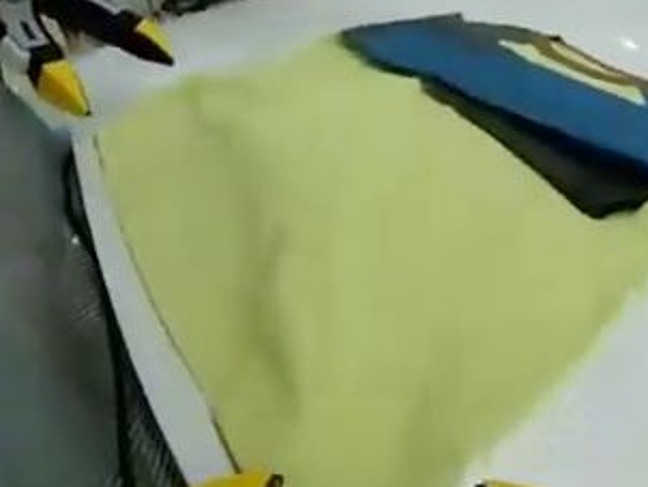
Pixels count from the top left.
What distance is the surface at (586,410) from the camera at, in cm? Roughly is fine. about 13 centimetres
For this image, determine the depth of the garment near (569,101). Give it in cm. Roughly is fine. about 28 centimetres
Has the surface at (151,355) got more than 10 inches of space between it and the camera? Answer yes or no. no
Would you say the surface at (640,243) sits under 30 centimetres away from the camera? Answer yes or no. yes
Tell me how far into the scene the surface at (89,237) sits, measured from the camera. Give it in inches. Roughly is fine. about 10 inches
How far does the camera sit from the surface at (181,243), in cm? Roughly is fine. about 21 centimetres
